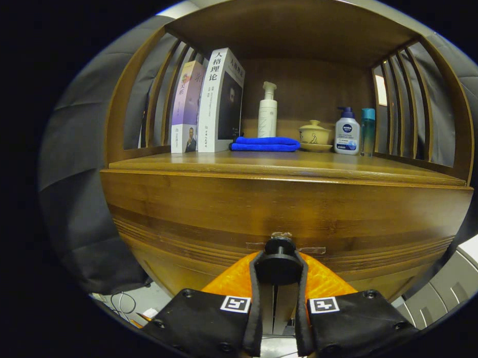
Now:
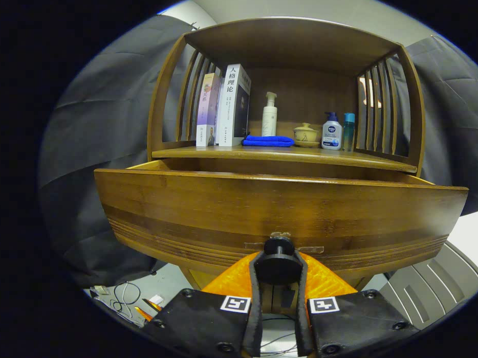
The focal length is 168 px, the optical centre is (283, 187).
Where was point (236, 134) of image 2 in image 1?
[222, 136]
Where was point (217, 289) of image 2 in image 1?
on the gripper
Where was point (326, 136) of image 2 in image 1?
[341, 137]
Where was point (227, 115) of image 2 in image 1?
[209, 110]
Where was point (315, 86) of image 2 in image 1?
[323, 78]
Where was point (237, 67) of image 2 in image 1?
[224, 51]
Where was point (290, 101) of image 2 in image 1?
[294, 94]
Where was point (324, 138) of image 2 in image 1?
[338, 140]
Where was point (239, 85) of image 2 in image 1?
[227, 72]
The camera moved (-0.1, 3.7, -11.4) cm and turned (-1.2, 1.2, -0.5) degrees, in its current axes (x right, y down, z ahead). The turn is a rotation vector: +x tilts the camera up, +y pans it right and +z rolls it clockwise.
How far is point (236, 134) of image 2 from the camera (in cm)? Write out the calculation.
Match in image 1: (222, 136)
Lens distortion: too large to triangulate
Depth ≈ 41.1 cm
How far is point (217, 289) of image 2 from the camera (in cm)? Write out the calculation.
Match in image 1: it moves with the camera, so can't triangulate
Depth ≈ 7.8 cm
